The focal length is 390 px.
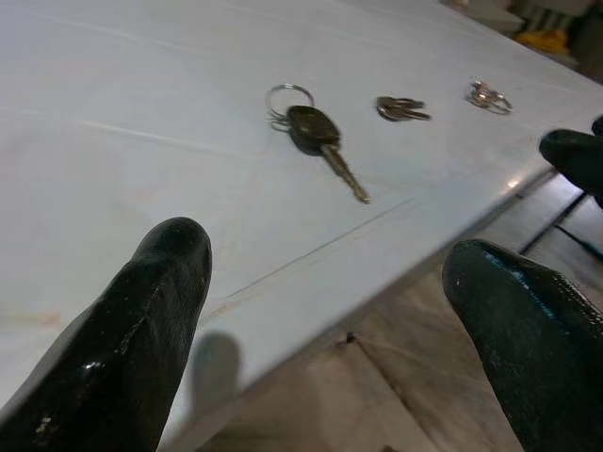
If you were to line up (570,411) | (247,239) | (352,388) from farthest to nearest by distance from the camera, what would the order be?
(352,388) > (247,239) > (570,411)

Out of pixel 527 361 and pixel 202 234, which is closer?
pixel 527 361

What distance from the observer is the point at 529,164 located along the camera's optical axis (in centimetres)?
32.3

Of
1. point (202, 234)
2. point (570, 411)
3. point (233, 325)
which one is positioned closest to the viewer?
point (570, 411)

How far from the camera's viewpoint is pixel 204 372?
0.151 m

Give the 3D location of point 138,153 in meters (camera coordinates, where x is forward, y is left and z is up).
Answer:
(0.222, 0.097, 0.042)

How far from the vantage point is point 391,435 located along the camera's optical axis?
0.845m

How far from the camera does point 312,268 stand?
197mm

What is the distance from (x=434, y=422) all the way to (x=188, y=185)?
89.6 cm

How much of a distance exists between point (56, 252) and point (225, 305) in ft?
0.258

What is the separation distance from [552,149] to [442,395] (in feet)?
2.786

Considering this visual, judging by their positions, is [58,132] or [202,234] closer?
[202,234]

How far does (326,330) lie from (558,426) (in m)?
0.123

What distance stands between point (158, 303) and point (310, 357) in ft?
0.431

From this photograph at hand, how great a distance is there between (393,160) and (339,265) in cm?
11.1

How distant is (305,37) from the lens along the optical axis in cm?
40.0

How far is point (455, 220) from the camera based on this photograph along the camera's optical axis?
25.1 centimetres

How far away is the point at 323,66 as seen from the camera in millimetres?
357

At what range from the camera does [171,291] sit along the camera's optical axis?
0.075 m

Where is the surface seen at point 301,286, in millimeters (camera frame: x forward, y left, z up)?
(189, 2, -30)

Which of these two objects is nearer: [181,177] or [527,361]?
[527,361]

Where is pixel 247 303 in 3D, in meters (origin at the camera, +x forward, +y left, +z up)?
(0.176, 0.027, -0.036)

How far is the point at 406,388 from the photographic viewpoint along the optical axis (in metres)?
0.914
